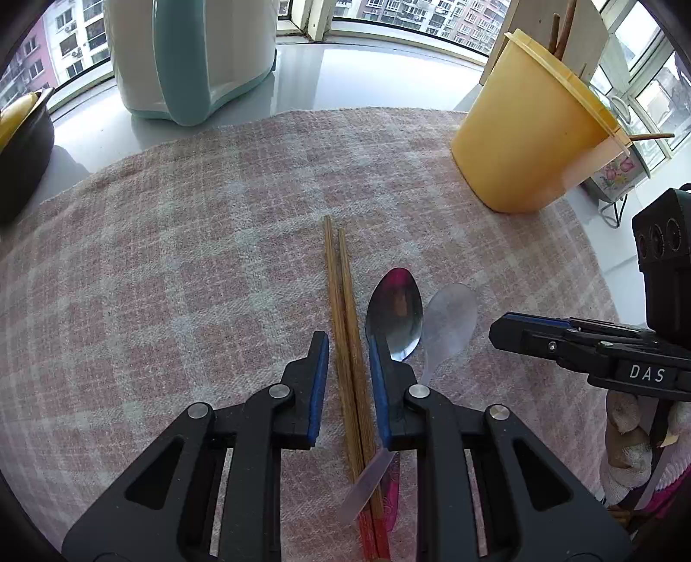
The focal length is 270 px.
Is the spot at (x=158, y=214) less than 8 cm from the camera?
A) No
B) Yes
A) No
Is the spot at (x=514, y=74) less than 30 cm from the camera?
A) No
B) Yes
B) Yes
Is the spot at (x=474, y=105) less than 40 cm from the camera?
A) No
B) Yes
B) Yes
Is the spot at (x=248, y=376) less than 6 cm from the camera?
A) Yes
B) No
B) No
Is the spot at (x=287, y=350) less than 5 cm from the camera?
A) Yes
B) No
B) No
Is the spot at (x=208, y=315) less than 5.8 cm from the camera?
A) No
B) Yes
A) No
